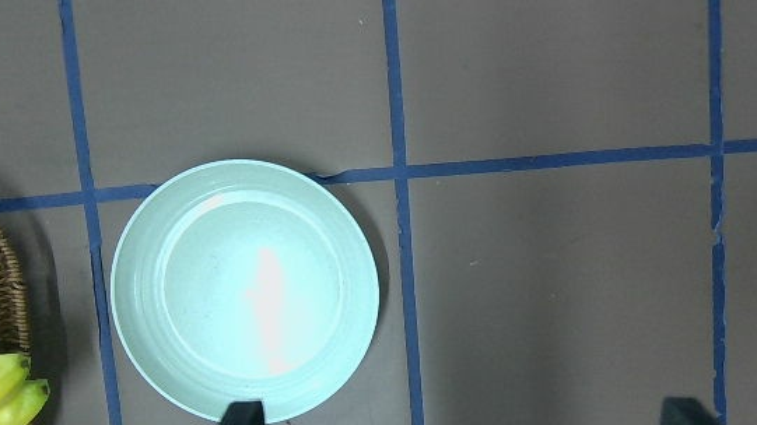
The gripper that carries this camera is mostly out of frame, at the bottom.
Relative to the camera, the plate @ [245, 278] sits at a depth of 49.8 centimetres.
With respect to the gripper tips, the lateral displacement of the plate is 14.8 centimetres left.
